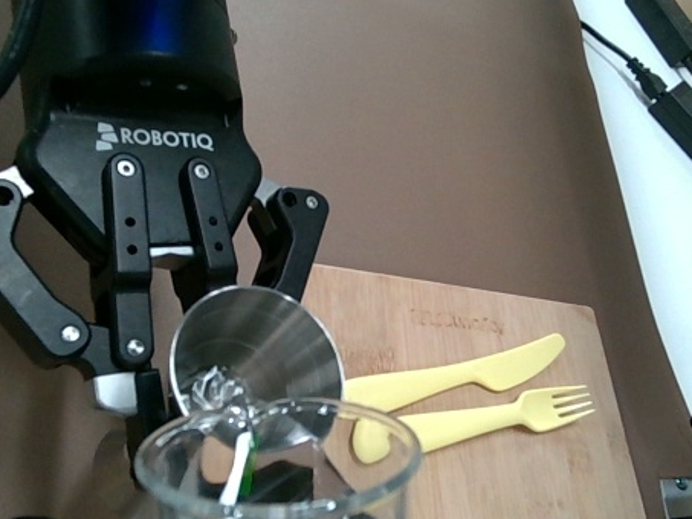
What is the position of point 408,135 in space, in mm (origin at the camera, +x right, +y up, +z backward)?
(47, 94, -451)

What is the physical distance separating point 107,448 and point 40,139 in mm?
111

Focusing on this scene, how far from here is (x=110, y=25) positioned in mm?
180

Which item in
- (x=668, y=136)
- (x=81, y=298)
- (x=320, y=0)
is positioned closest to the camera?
(x=81, y=298)

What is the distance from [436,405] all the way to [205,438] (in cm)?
21.3

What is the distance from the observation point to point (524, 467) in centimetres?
33.8

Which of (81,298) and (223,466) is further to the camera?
(81,298)

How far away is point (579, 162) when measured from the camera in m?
0.527

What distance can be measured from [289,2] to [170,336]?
291 mm

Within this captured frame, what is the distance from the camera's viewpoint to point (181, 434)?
5.27 inches

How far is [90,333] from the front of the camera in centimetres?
17.1

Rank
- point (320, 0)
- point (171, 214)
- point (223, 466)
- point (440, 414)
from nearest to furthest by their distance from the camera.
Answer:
1. point (223, 466)
2. point (171, 214)
3. point (440, 414)
4. point (320, 0)

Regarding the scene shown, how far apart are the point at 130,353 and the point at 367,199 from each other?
252 mm

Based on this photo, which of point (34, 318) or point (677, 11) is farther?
point (677, 11)

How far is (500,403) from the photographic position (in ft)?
1.151

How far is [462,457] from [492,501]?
0.094 ft

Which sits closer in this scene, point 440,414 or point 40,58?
point 40,58

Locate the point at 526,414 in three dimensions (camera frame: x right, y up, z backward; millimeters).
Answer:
(107, -92, -348)

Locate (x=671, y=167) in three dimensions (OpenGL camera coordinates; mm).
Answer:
(332, 94, -602)

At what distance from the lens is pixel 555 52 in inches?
23.43

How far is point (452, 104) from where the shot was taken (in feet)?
1.608

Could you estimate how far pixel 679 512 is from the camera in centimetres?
36.9

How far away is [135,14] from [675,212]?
542 mm
